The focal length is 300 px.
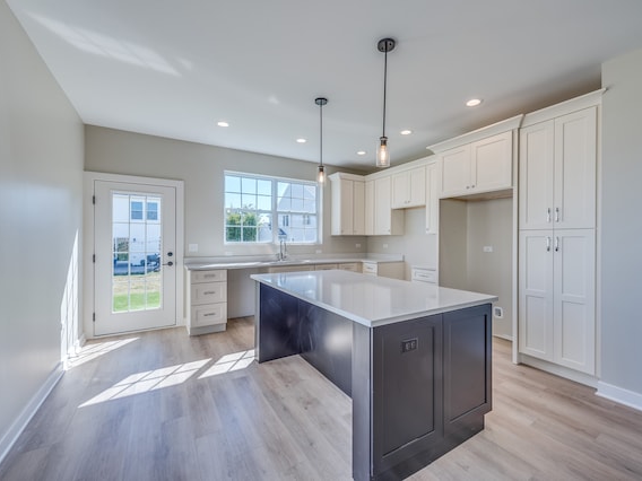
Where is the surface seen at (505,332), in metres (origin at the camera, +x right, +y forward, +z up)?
(2.29, 3.58, -1.14)

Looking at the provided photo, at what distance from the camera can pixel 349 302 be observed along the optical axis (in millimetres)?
1750

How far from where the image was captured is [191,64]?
246cm

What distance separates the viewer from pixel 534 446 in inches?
68.4

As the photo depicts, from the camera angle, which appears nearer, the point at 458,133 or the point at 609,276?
the point at 609,276

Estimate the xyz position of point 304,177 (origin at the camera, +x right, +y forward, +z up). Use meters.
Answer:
(-0.27, 5.31, 1.11)

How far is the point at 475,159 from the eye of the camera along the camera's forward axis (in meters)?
3.24

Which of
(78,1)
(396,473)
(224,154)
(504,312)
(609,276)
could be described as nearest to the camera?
(396,473)

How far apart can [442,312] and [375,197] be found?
3.89m

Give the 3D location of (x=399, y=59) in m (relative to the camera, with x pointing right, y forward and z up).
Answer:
(0.61, 2.28, 1.40)

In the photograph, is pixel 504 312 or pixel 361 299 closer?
pixel 361 299

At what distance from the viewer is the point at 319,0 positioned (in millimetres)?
1757

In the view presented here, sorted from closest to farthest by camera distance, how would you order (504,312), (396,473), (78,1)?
(396,473)
(78,1)
(504,312)

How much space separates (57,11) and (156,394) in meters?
2.73

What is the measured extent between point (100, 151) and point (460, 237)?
4746mm

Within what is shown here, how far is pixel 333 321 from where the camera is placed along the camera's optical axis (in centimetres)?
247

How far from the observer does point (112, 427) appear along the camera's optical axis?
206cm

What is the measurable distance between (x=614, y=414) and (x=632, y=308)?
777mm

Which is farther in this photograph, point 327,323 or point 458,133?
point 458,133

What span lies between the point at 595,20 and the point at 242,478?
3412 mm

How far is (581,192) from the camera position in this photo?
2.43 metres

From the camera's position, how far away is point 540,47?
6.80 ft

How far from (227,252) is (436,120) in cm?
345
